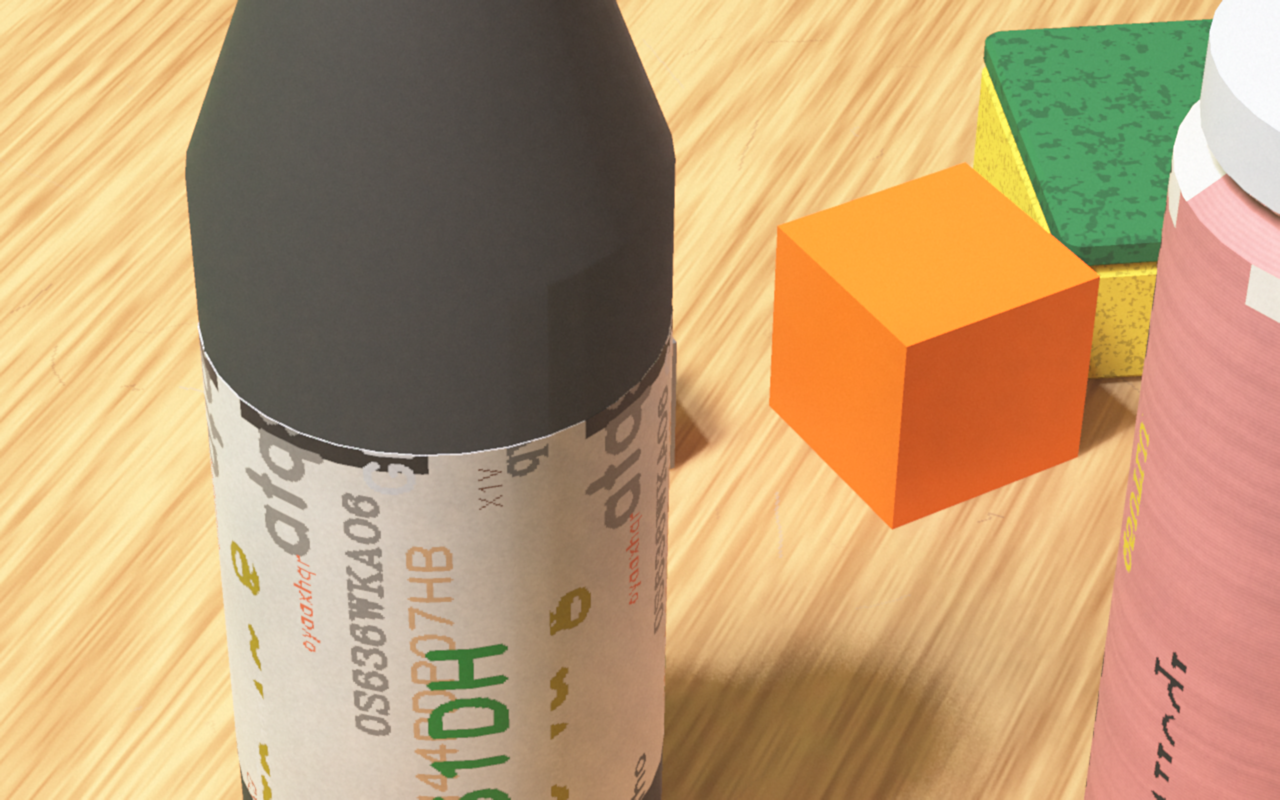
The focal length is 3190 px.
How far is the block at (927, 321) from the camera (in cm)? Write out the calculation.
Physical size ≈ 5.6 cm
Edge pixels: (883, 190), (986, 492)
Apparent size = √((986 − 883)² + (492 − 190)²) = 319 px
Depth = focal length × physical size / apparent size = 3190 × 5.6 / 319 = 56.0 cm
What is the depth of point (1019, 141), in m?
0.590
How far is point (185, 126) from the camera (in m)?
0.645
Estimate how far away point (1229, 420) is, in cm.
40.8
